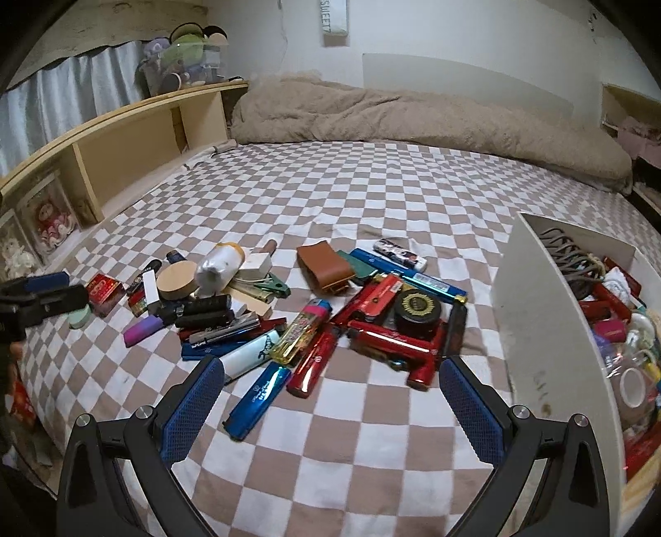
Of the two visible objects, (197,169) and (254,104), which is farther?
(254,104)

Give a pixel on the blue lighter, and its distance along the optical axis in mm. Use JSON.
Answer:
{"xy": [258, 400], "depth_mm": 194}

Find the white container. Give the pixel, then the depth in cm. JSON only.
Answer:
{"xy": [537, 330], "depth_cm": 15.8}

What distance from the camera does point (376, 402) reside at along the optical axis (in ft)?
0.650

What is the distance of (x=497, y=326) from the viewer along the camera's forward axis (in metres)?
0.242

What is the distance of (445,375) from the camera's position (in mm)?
102

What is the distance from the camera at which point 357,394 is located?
0.672 ft

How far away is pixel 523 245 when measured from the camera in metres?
0.194

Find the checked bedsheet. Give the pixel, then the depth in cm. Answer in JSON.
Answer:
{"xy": [372, 454], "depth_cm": 16.1}

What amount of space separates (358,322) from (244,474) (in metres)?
0.173

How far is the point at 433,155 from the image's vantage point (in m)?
0.718

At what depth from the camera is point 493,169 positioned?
63.8cm

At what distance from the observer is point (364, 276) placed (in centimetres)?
30.8

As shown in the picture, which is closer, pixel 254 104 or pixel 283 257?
pixel 283 257

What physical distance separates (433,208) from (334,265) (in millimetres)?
268

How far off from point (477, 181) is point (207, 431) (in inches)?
28.78

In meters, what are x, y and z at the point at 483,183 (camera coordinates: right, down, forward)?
(0.390, -0.263, 0.544)

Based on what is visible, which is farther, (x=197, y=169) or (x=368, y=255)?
(x=197, y=169)

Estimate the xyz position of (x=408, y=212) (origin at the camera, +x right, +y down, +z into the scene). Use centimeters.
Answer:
(13.6, -13.1, 43.6)

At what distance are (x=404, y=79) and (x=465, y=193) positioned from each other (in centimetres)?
83.0

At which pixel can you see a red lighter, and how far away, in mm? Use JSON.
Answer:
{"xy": [315, 364], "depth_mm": 223}
